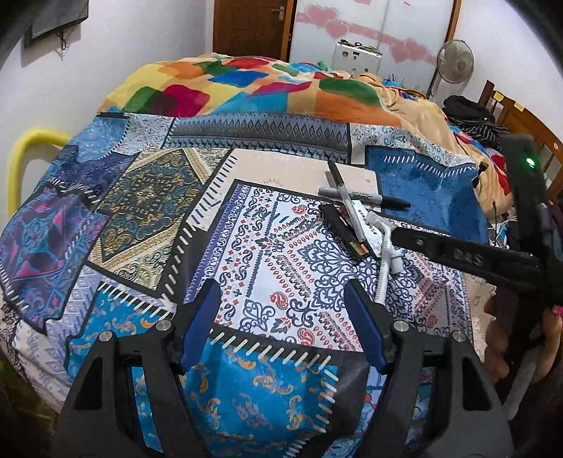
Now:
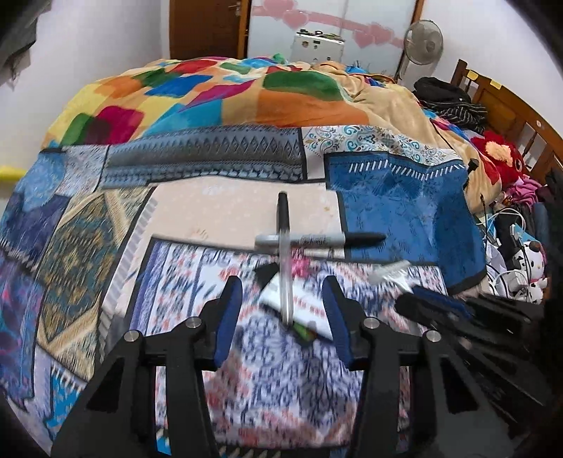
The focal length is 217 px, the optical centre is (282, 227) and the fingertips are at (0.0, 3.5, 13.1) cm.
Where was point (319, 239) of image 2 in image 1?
[364, 196]
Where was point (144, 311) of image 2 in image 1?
[226, 228]
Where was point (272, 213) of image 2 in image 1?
[328, 177]
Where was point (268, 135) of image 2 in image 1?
[323, 125]
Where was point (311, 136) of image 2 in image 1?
[356, 130]
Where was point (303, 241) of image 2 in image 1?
[353, 195]
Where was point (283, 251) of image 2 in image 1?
[341, 197]
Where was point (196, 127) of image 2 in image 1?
[264, 111]
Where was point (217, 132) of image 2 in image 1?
[283, 118]
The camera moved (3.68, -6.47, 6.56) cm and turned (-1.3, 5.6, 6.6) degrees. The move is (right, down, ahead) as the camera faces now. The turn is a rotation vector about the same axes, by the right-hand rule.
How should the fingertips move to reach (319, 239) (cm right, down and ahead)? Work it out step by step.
In image 1: (364, 196)
Lens distortion: small
Without the rotation = (364, 196) rotated by (1.3, -5.6, -6.6) degrees = (337, 184)
Shift in y = 184 - 239 = -55 px
Pixels from centre = 184 - 227 = -43 px
Depth = (focal length × move down - pixels from centre × move ahead) / shift = (217 × (-6.47) - (-43) × 6.56) / (-55) = (-1403.99 - (-282.08)) / (-55) = -1121.91 / (-55) = 20.4 cm
Right of the camera = (x - centre x) × depth / focal length = (319 - 282) × 20.4 / 217 = 3.5 cm
Down from the camera = (y - centre y) × depth / focal length = (239 - 227) × 20.4 / 217 = 1.1 cm
From the fingertips = (right, down, depth) - fingertips = (3.5, 1.1, 20.4) - (0.0, 3.5, 13.1) = (3.5, -2.4, 7.3) cm
Would the fingertips close on that exact spot? no
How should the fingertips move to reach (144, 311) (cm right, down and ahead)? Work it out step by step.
In image 1: (226, 228)
Lens distortion: too large to triangulate
Depth by eye ≈ 14.1 cm
Right of the camera ≈ -11.3 cm
Down from the camera ≈ 6.9 cm
From the fingertips = (right, down, depth) - fingertips = (-11.3, 6.9, 14.1) - (0.0, 3.5, 13.1) = (-11.3, 3.4, 1.0) cm
Would the fingertips close on that exact spot? no
